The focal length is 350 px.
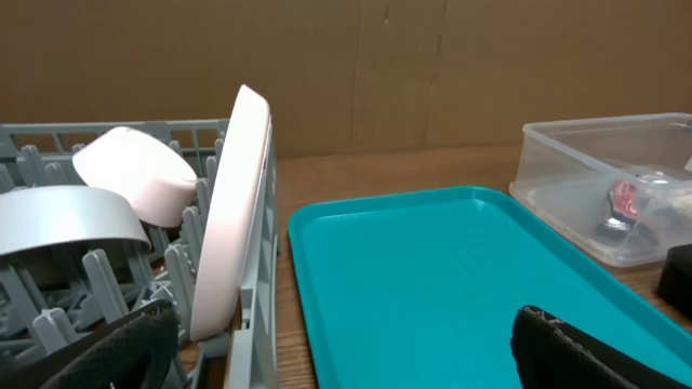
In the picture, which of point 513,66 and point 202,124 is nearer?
point 202,124

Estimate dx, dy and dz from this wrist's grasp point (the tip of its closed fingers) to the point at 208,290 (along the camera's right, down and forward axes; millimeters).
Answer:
(-75, 18, 97)

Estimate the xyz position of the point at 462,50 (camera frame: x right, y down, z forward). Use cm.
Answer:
(19.5, -24.7, 59.3)

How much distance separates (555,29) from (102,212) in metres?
0.721

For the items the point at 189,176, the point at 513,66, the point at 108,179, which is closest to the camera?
the point at 108,179

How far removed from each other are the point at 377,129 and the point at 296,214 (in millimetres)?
276

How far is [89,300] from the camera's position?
0.915 feet

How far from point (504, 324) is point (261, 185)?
0.812 feet

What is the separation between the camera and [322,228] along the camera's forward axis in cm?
42.9

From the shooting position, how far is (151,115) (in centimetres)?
53.5

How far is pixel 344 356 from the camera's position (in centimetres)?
27.8

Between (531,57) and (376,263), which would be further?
(531,57)

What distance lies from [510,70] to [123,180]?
2.063ft

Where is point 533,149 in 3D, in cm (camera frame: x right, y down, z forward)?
(24.2, -6.0, 45.5)

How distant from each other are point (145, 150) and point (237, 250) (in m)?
0.214

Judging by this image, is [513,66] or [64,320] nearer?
[64,320]

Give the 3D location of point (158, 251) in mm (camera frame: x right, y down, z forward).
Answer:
(-189, 56, 349)

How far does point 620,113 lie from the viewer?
29.36 inches

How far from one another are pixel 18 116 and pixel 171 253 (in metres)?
0.461

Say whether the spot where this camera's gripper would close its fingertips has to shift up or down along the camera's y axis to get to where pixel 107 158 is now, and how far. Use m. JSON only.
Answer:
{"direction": "up", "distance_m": 0.067}

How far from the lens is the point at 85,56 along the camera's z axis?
1.570ft

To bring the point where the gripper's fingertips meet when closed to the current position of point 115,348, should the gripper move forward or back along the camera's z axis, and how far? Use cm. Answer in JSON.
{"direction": "back", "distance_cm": 2.5}

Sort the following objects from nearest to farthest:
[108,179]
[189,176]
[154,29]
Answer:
[108,179]
[189,176]
[154,29]

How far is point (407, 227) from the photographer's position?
1.436ft

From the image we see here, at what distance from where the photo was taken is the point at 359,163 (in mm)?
606

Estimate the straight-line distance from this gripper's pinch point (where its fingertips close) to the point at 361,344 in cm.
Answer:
21.3

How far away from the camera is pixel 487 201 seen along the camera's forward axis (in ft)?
1.613
